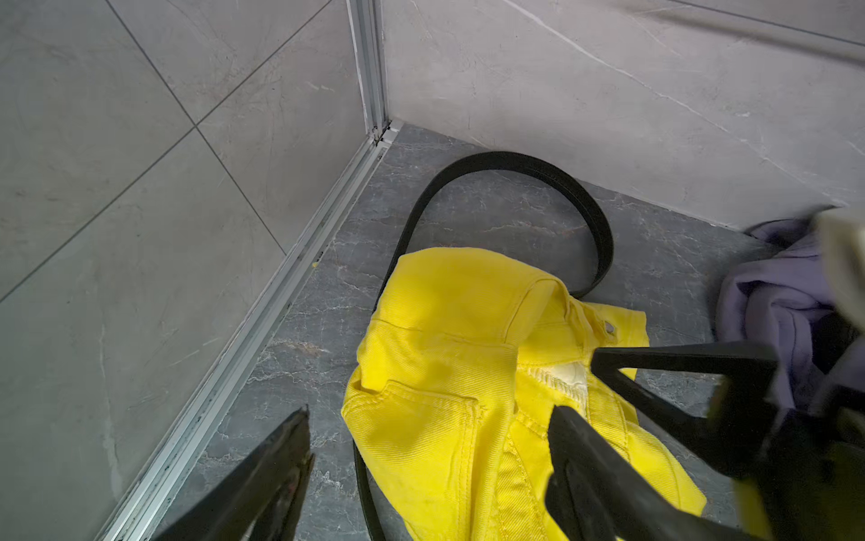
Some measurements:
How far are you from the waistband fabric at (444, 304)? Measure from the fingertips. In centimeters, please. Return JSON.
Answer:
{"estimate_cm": 18.3}
